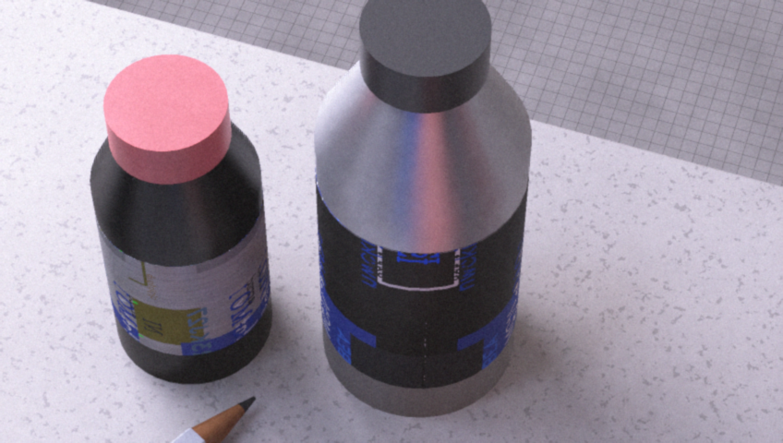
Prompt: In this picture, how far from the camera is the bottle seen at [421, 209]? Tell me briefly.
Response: About 19.4 inches.

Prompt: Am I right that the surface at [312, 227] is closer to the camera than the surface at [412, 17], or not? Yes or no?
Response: no

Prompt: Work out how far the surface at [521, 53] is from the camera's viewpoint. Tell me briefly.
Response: Somewhere near 58.5 inches.

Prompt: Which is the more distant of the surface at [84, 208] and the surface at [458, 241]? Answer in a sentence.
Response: The surface at [84, 208] is farther.

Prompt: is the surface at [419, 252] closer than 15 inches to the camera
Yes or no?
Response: no

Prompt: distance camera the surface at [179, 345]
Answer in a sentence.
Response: It's about 21.9 inches away.

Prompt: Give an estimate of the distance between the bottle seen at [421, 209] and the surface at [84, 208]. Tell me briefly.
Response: About 5.9 inches apart.

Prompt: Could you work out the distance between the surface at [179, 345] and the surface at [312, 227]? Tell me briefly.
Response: About 2.6 inches.

